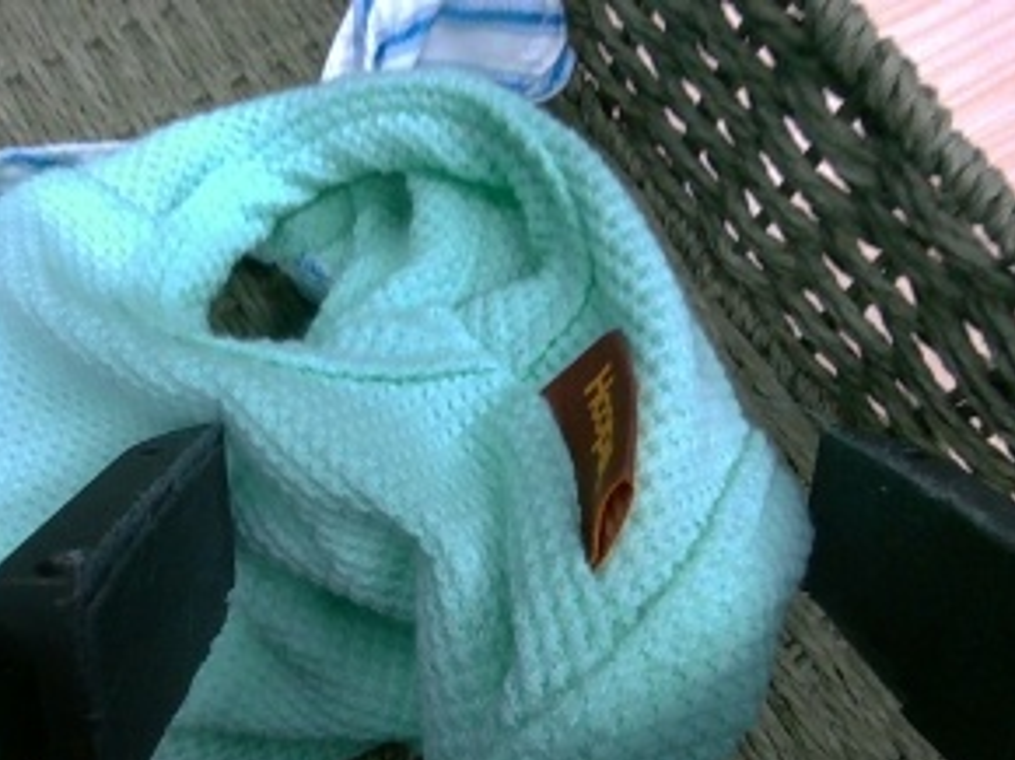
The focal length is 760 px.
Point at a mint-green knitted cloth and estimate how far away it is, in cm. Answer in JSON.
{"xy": [446, 527], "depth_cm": 8.3}
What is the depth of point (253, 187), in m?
0.128
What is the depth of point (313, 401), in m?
0.091
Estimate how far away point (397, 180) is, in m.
0.127
